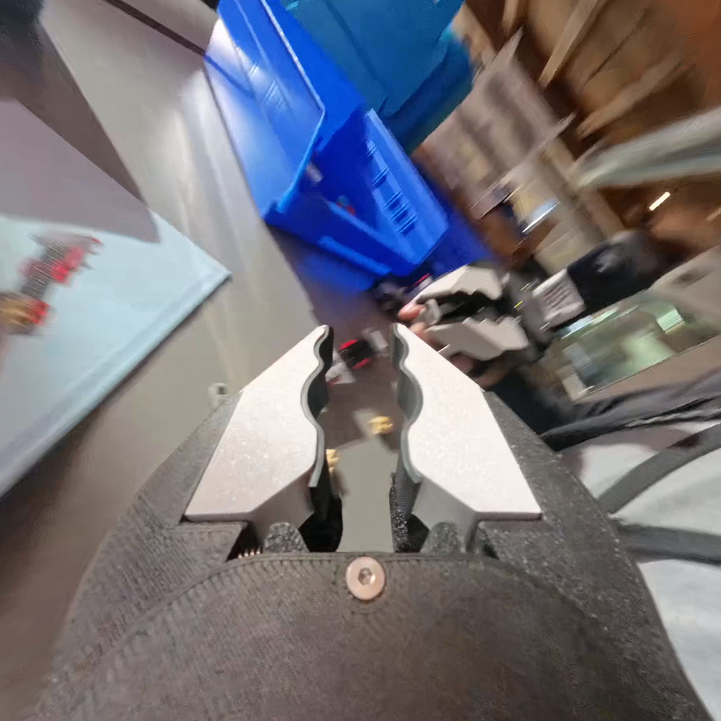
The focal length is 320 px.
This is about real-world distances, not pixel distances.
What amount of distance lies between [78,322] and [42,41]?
0.22 meters

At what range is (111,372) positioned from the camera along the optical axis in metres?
0.13

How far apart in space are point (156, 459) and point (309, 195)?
22.5 centimetres

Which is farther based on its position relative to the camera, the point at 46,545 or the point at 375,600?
the point at 46,545

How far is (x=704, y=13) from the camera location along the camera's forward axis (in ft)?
7.65

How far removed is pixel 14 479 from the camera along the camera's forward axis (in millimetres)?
97

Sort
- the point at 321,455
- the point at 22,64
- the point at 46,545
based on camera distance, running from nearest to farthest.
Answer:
the point at 321,455, the point at 46,545, the point at 22,64

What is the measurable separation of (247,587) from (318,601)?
1.1 cm

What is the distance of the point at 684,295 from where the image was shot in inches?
171.68

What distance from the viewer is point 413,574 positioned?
1.98 inches

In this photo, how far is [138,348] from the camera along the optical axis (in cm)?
14.7

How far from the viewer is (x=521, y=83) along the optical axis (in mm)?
1421

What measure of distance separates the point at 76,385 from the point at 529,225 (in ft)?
6.64

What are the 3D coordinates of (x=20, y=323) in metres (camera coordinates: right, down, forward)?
(-0.126, -0.014, 0.120)

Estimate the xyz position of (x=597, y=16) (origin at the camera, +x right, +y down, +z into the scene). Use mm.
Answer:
(2971, -4290, 3970)

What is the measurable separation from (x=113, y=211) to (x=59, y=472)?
0.470 ft

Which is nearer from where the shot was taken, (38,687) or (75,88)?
(38,687)

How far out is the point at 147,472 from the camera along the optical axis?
0.410 ft

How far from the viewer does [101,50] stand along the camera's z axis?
249 millimetres

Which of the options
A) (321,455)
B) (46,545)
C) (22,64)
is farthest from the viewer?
(22,64)

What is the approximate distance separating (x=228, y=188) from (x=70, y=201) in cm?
13.8

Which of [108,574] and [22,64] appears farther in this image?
[22,64]

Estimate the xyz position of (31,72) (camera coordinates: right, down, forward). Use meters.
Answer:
(-0.189, -0.166, 0.188)
